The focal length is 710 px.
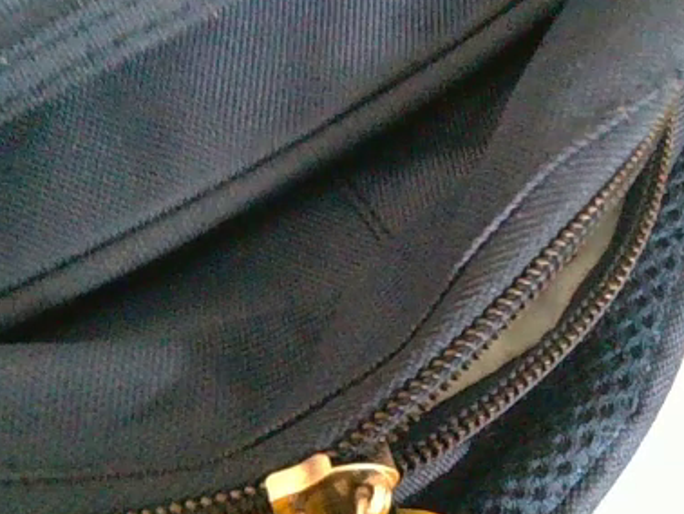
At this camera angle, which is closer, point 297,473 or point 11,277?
point 297,473

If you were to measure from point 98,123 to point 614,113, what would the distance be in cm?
8.1

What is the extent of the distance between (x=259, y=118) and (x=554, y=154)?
53mm

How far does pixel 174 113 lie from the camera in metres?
0.121

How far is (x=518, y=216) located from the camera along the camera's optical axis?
3.82 inches

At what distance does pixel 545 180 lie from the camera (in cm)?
9.8

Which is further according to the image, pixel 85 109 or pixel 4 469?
pixel 85 109

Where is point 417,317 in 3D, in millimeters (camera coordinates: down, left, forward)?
(8, -10, 96)

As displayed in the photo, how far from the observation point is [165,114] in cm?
12.1

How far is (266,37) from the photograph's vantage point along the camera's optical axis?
12.3 centimetres

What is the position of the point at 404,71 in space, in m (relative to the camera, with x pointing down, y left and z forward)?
(-0.034, -0.012, 0.133)

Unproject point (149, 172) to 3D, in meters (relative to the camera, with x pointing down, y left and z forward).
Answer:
(-0.014, 0.032, 0.120)

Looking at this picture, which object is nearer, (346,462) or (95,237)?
(346,462)

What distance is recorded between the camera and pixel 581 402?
0.129 metres

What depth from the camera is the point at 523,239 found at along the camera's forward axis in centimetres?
9.7

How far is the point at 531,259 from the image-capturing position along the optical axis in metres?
0.099

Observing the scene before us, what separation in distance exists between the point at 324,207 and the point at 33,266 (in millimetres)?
53

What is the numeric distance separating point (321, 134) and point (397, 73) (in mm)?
18

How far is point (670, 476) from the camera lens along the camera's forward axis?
198 mm

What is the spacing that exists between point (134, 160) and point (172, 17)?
2.5 centimetres

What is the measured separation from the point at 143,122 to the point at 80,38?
0.019 meters
